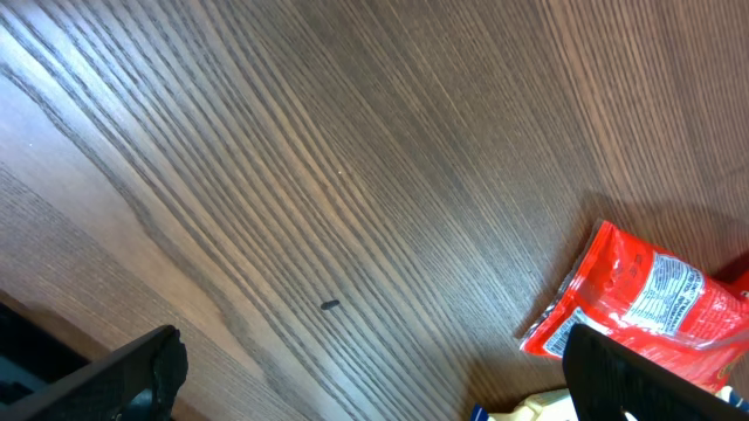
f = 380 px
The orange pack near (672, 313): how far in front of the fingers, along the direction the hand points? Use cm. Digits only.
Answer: 12.1
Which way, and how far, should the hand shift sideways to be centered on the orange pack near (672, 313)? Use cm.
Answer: right 19.5
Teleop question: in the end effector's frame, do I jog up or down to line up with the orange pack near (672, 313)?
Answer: down
